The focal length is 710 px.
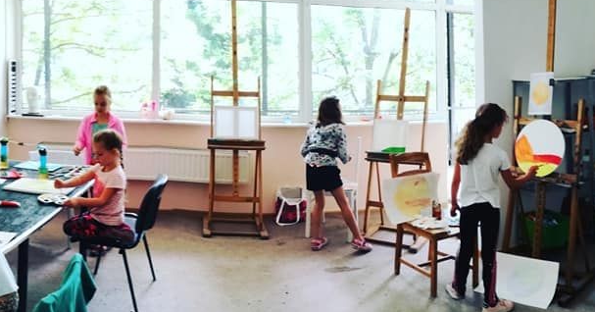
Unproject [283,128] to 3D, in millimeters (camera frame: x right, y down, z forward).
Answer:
(-125, -253, 6443)

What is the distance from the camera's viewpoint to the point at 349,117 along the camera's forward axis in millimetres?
6728

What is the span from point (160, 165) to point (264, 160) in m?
0.95

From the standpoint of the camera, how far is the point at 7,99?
653cm

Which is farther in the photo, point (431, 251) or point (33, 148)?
point (33, 148)

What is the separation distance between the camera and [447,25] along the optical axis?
22.9ft

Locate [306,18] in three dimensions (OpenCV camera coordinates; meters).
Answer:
(0.08, -1.27, 6.59)

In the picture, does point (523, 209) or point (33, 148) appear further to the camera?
point (33, 148)

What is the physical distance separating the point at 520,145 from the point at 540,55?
103 centimetres

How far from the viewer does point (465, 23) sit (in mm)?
7101

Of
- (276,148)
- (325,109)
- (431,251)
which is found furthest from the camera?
(276,148)

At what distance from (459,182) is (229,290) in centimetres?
157

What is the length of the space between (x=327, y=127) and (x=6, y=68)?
3.16m

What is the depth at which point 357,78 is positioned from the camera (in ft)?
22.2

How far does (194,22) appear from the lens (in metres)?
6.61

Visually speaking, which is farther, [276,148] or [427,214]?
[276,148]

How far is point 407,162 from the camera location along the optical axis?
18.2ft

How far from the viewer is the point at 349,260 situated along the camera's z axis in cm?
516

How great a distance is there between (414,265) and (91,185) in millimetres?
2171

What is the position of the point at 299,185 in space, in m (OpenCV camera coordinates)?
(0.02, 0.27, 6.49)

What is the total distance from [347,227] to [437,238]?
1.61 metres

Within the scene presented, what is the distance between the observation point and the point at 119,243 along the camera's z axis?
4000 millimetres

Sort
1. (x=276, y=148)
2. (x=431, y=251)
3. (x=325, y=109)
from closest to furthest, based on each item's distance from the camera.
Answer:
1. (x=431, y=251)
2. (x=325, y=109)
3. (x=276, y=148)
